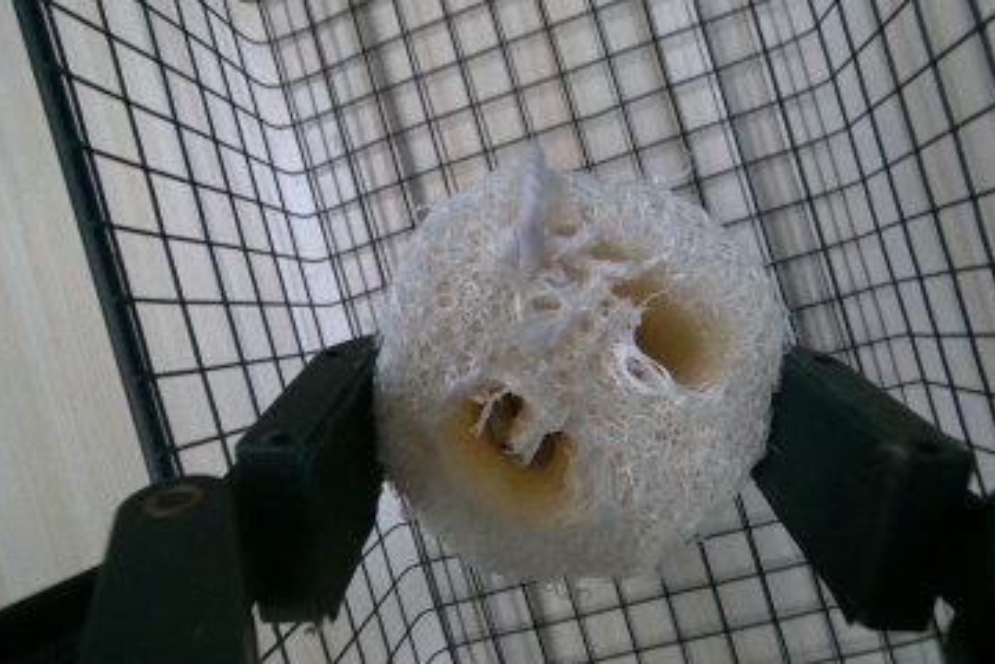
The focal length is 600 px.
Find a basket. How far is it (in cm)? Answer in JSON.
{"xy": [872, 128], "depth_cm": 15.0}
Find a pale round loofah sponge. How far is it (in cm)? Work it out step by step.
Position in the image: (587, 336)
Endpoints: (515, 576), (630, 183)
Size in the image = √((630 - 515)² + (576 - 183)²) = 409 px
Actual size ≈ 5.0 cm
Depth = focal length × actual size / size in the image = 600 × 5.0 / 409 = 7.3 cm
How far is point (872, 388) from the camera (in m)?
0.08
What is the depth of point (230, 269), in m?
0.18
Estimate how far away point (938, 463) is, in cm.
6.2
